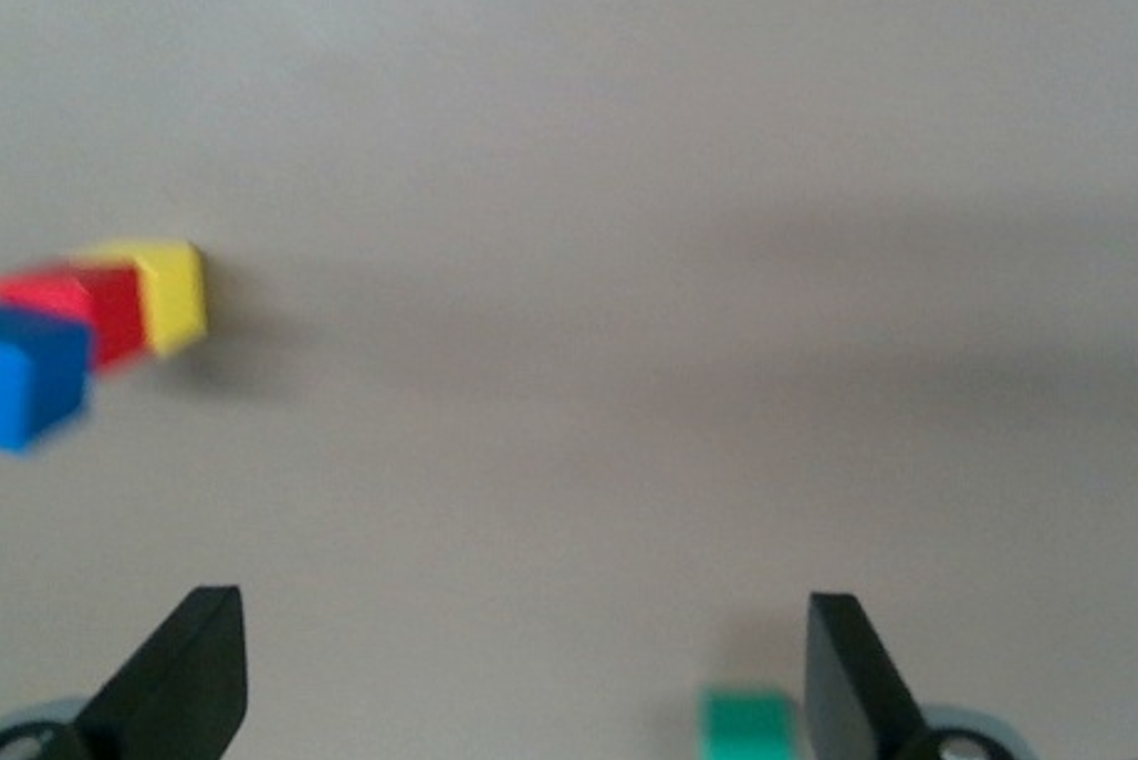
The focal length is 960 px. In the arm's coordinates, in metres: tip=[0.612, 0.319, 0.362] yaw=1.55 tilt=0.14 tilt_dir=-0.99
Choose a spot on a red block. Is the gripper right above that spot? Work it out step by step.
Red block: at (95, 295)
Spot straight below the gripper: (648, 250)
Error right in the picture ≈ -0.259 m
Error up in the picture ≈ -0.007 m
Picture right, in the arm's axes = (cos(yaw), sin(yaw)) = (cos(1.55), sin(1.55)) = (0.021, 1.000)
Picture up, in the arm's axes = (-sin(yaw), cos(yaw)) = (-1.000, 0.021)
Move = error right × picture right + error up × picture up = -0.259 × (0.021, 1.000) + (-0.007) × (-1.000, 0.021) = (0.002, -0.259) m
Target = tip + move = (0.612, 0.319) + (0.002, -0.259) = (0.614, 0.060) m
Distance to move = √(0.002² + (-0.259)²) = 0.259 m
Lined up (within 0.02 m)? 0.259 ≥ 0.02, so no
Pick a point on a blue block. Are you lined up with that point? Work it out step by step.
Blue block: at (3, 370)
Spot straight below the gripper: (648, 250)
Error right in the picture ≈ -0.269 m
Error up in the picture ≈ -0.029 m
Picture right, in the arm's axes = (cos(yaw), sin(yaw)) = (cos(1.55), sin(1.55)) = (0.021, 1.000)
Picture up, in the arm's axes = (-sin(yaw), cos(yaw)) = (-1.000, 0.021)
Move = error right × picture right + error up × picture up = -0.269 × (0.021, 1.000) + (-0.029) × (-1.000, 0.021) = (0.023, -0.270) m
Target = tip + move = (0.612, 0.319) + (0.023, -0.270) = (0.635, 0.049) m
Distance to move = √(0.023² + (-0.270)²) = 0.271 m
Lined up (within 0.02 m)? 0.271 ≥ 0.02, so no
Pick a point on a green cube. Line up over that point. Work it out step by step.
Green cube: at (750, 736)
Spot straight below the gripper: (648, 250)
Error right in the picture ≈ 0.060 m
Error up in the picture ≈ -0.272 m
Picture right, in the arm's axes = (cos(yaw), sin(yaw)) = (cos(1.55), sin(1.55)) = (0.021, 1.000)
Picture up, in the arm's axes = (-sin(yaw), cos(yaw)) = (-1.000, 0.021)
Move = error right × picture right + error up × picture up = 0.060 × (0.021, 1.000) + (-0.272) × (-1.000, 0.021) = (0.273, 0.054) m
Target = tip + move = (0.612, 0.319) + (0.273, 0.054) = (0.885, 0.373) m
Distance to move = √(0.273² + 0.054²) = 0.278 m
Lined up already (within 0.02 m)? 0.278 ≥ 0.02, so no
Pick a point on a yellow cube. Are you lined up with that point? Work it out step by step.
Yellow cube: at (166, 263)
Spot straight below the gripper: (648, 250)
Error right in the picture ≈ -0.258 m
Error up in the picture ≈ -0.003 m
Picture right, in the arm's axes = (cos(yaw), sin(yaw)) = (cos(1.55), sin(1.55)) = (0.021, 1.000)
Picture up, in the arm's axes = (-sin(yaw), cos(yaw)) = (-1.000, 0.021)
Move = error right × picture right + error up × picture up = -0.258 × (0.021, 1.000) + (-0.003) × (-1.000, 0.021) = (-0.002, -0.258) m
Target = tip + move = (0.612, 0.319) + (-0.002, -0.258) = (0.610, 0.061) m
Distance to move = √((-0.002)² + (-0.258)²) = 0.258 m
Lined up (within 0.02 m)? 0.258 ≥ 0.02, so no
